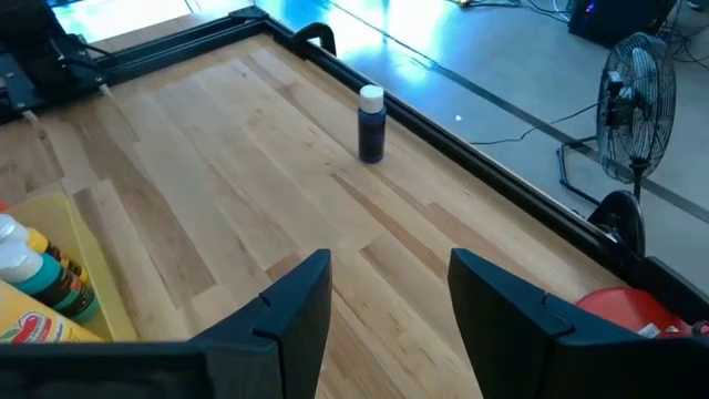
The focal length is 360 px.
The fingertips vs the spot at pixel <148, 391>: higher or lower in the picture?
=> In the picture, the fingertips appear higher than the spot at pixel <148, 391>.
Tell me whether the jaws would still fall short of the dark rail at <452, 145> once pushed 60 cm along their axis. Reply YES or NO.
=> NO
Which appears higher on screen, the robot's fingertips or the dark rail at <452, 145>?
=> In the image, the dark rail at <452, 145> appears higher than the robot's fingertips.
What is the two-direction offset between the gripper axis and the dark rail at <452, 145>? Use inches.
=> It's 4.3 in right and 1.8 in down.
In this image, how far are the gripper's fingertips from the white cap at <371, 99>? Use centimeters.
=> The white cap at <371, 99> is 32.3 cm away.
